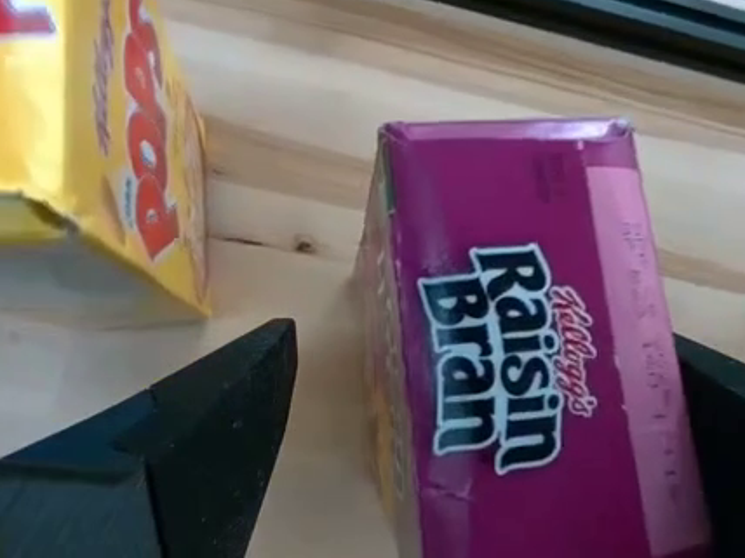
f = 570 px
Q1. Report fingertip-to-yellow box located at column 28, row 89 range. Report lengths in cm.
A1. 8.2cm.

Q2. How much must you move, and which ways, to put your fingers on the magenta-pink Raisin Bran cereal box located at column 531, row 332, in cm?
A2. Right by 0.6cm; up by 1.9cm; back by 2.9cm.

